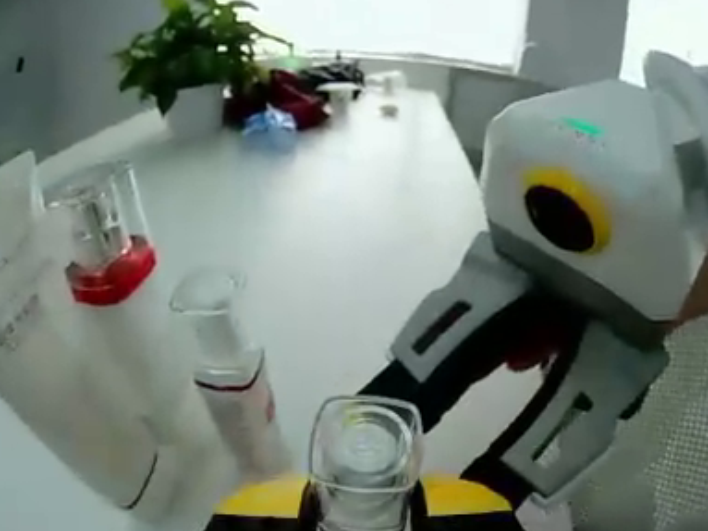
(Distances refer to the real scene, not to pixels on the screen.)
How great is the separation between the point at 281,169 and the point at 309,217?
0.20m

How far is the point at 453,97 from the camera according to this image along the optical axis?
128.7 cm

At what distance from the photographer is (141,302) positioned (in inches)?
5.81

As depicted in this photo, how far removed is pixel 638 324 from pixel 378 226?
1.210 feet

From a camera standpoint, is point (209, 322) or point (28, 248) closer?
point (28, 248)

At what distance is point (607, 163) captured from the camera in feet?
0.24

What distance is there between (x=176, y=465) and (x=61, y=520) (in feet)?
0.29

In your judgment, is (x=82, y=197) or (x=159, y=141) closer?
(x=82, y=197)

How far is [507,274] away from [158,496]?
0.20 m

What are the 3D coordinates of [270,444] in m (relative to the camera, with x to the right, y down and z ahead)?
(-0.042, 0.089, 0.179)

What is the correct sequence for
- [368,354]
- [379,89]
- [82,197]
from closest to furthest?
[82,197], [368,354], [379,89]

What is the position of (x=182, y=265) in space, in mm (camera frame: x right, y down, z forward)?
(-177, -3, 376)

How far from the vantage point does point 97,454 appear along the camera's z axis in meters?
0.12

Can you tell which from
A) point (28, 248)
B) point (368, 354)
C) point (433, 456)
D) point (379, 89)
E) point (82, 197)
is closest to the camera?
point (28, 248)

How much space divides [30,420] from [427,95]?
1.68 metres

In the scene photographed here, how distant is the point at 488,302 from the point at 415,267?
0.795 feet

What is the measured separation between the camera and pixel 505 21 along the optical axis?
68.51 inches

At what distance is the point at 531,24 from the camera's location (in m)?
1.65

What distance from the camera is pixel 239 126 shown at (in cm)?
90.6

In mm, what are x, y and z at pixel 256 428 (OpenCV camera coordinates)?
(-45, 73, 164)

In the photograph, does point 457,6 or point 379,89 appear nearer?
point 379,89

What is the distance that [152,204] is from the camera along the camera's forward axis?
515 mm

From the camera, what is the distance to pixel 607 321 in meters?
0.11
